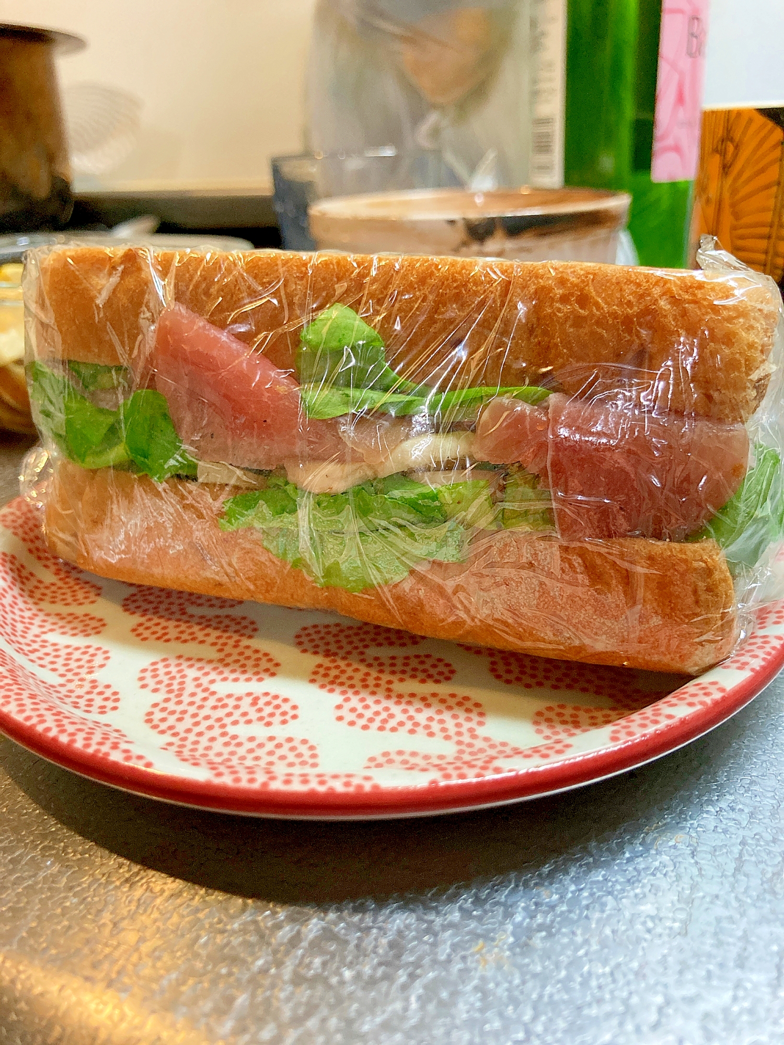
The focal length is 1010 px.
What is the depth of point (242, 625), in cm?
21.5
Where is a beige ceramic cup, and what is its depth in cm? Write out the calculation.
Position in the image: (474, 224)
Opposite edges: (311, 221), (625, 221)
Size in the image = 625 - 311 = 314 px
Actual size ~ 8.0 cm
Distance = focal length * actual size / size in the image = 1010 * 8.0 / 314 = 25.7 cm
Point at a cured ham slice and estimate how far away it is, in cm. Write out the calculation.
Position in the image: (619, 464)
Opposite edges: (476, 434), (738, 485)
Size in the image = sqrt((738 - 476)**2 + (485 - 434)**2) = 267 px
Actual size ~ 4.6 cm
Distance = focal length * actual size / size in the image = 1010 * 4.6 / 267 = 17.4 cm
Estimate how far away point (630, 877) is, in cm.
15.3
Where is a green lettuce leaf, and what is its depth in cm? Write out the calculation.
Position in the image: (356, 527)
Opposite edges: (220, 525), (467, 530)
Size in the image = sqrt((467 - 220)**2 + (530 - 525)**2) = 247 px
Actual size ~ 4.7 cm
Distance = focal length * actual size / size in the image = 1010 * 4.7 / 247 = 19.2 cm
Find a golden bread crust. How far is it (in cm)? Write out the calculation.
Position in the image: (431, 598)
Opposite edges: (45, 519), (735, 624)
Size in the image = sqrt((735 - 45)**2 + (624 - 519)**2) = 698 px
Actual size ~ 13.1 cm
Distance = focal length * actual size / size in the image = 1010 * 13.1 / 698 = 19.0 cm
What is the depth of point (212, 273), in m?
0.20
